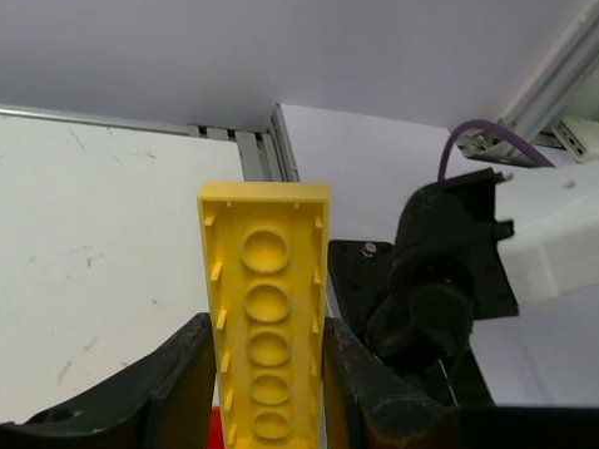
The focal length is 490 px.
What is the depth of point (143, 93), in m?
0.481
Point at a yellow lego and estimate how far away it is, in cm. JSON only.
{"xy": [265, 228], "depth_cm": 12.8}
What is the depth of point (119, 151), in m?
0.422
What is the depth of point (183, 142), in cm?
45.4
